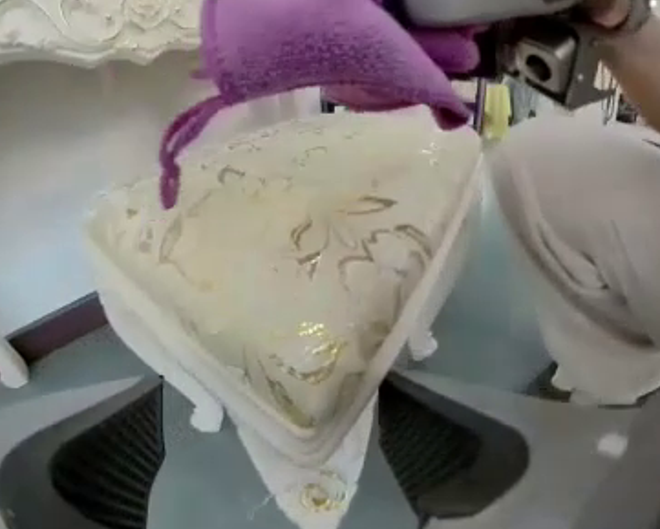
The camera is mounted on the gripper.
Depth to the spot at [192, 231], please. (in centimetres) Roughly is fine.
10
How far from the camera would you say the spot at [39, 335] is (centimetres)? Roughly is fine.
43
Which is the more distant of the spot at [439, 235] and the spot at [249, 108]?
spot at [249, 108]
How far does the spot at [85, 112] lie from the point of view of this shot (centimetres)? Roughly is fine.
36
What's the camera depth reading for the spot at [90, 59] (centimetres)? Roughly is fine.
13
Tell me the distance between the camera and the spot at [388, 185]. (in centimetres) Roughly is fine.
12
